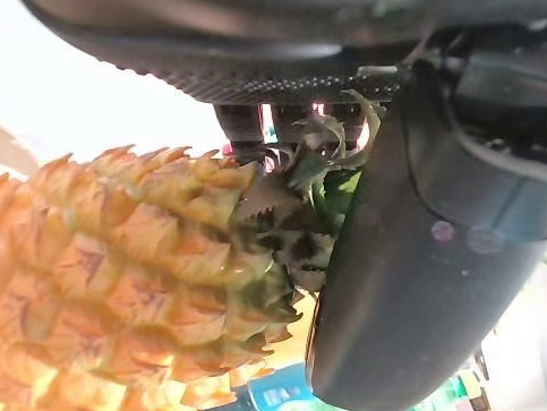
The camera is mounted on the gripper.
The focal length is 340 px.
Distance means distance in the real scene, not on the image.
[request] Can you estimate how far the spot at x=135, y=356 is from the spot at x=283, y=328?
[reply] about 1.3 inches
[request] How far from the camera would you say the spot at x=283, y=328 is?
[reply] about 3.4 inches
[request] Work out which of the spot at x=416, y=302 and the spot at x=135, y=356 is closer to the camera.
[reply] the spot at x=416, y=302
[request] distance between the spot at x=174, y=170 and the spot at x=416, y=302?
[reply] about 2.6 inches
